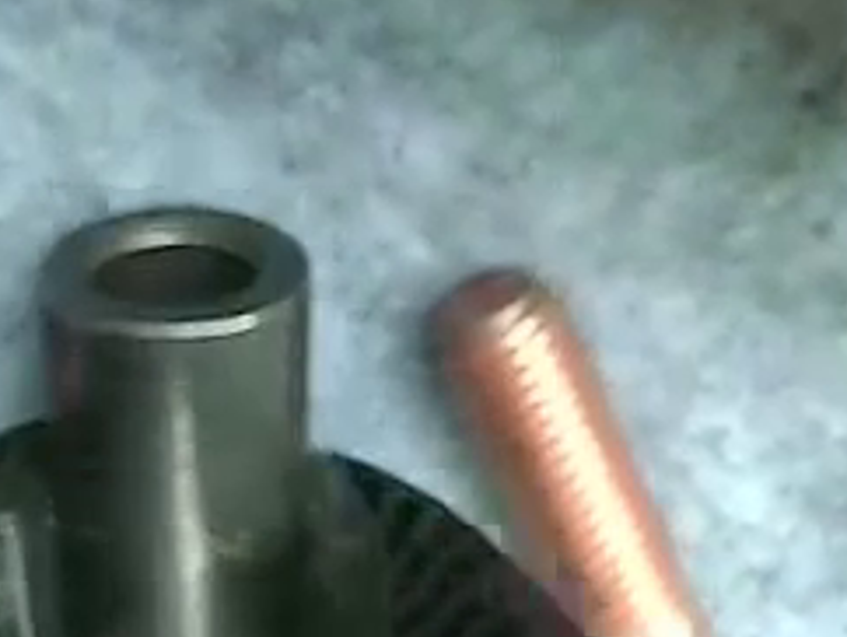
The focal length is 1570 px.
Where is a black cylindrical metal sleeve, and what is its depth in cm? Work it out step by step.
Location: (215, 432)
Edge pixels: (50, 476), (302, 476)
Size in pixels = 302 - 50 = 252 px
Actual size ≈ 1.7 cm
Distance from the camera = focal length · actual size / size in pixels = 1570 · 1.7 / 252 = 10.6 cm
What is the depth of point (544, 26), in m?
0.104
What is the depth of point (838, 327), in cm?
11.3
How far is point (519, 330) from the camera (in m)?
0.107
